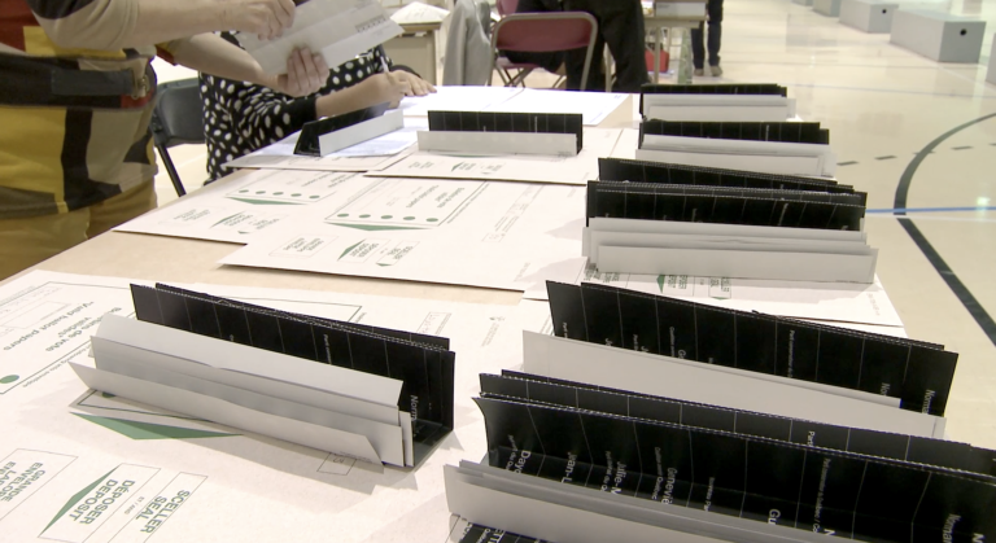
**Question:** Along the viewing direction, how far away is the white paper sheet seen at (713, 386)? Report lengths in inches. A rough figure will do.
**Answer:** It's 23 in away.

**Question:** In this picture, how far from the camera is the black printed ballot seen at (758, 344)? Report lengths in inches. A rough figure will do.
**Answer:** 24 in.

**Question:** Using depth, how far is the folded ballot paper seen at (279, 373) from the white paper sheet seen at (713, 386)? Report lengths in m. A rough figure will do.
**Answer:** I'd say 0.27 m.

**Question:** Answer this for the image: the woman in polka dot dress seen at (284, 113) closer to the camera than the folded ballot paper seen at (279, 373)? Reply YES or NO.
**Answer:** NO

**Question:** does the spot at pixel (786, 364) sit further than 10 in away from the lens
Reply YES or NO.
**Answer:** YES

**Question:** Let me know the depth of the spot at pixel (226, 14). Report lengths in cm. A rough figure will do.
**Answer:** The spot at pixel (226, 14) sits about 115 cm away.

